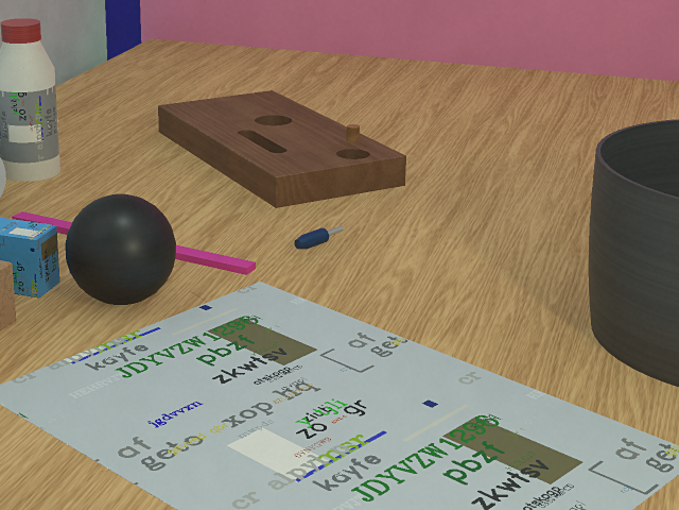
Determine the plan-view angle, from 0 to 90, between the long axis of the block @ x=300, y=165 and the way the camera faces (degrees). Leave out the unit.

31

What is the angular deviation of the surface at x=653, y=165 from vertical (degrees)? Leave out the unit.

1

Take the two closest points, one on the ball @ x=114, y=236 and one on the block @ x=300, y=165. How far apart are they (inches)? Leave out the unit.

6

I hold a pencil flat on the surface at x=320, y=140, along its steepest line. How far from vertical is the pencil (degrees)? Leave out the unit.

90

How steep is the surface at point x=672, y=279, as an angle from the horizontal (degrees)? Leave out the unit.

87

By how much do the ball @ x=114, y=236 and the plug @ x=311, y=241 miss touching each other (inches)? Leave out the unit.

4

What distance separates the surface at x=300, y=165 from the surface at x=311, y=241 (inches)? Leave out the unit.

4

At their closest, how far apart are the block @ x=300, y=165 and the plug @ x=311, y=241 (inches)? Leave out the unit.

3

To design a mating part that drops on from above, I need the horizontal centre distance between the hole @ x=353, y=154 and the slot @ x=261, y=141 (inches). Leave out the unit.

3

